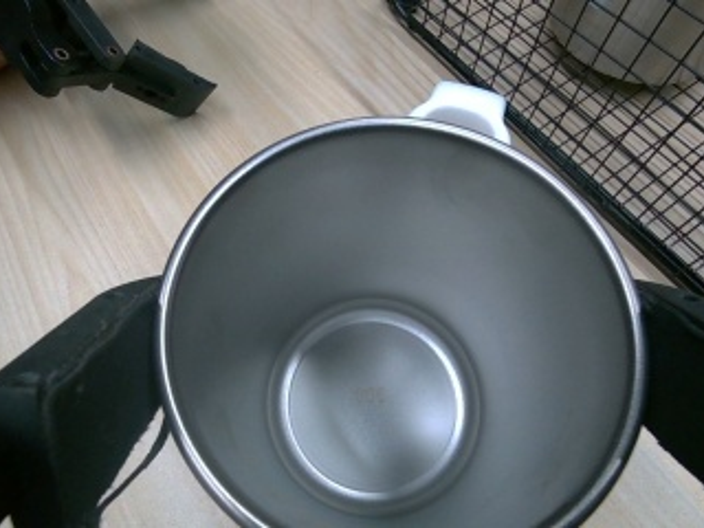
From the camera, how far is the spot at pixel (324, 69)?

0.252 m.

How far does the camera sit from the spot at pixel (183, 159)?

0.227 m.

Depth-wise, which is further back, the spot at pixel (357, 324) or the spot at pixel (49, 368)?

The spot at pixel (357, 324).

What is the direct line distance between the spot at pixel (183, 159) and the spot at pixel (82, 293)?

0.076 m.

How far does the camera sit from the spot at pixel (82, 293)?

0.196 m.

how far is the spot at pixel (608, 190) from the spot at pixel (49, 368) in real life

0.221 m.

